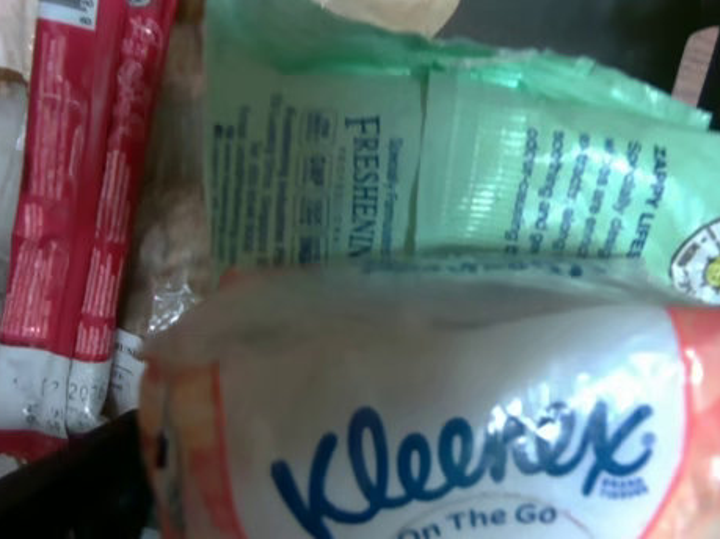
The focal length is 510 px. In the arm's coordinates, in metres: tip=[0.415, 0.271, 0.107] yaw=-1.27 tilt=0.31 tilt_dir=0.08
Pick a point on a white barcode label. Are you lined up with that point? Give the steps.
White barcode label: at (72, 5)
Spot straight below the gripper: (407, 357)
Offset right in the image ~ -0.082 m
Offset up in the image ~ 0.089 m
Image right, in the arm's axes = (cos(yaw), sin(yaw)) = (cos(-1.27), sin(-1.27)) = (0.296, -0.955)
Image up, in the arm's axes = (-sin(yaw), cos(yaw)) = (0.955, 0.296)
Move = offset right * image right + offset up * image up = -0.082 * (0.296, -0.955) + 0.089 * (0.955, 0.296) = (0.061, 0.105) m
Goal = tip + move = (0.415, 0.271) + (0.061, 0.105) = (0.476, 0.376) m
Length of the move = sqrt(0.061**2 + 0.105**2) = 0.121 m
Lined up (within 0.02 m)? 0.121 >= 0.02, so no
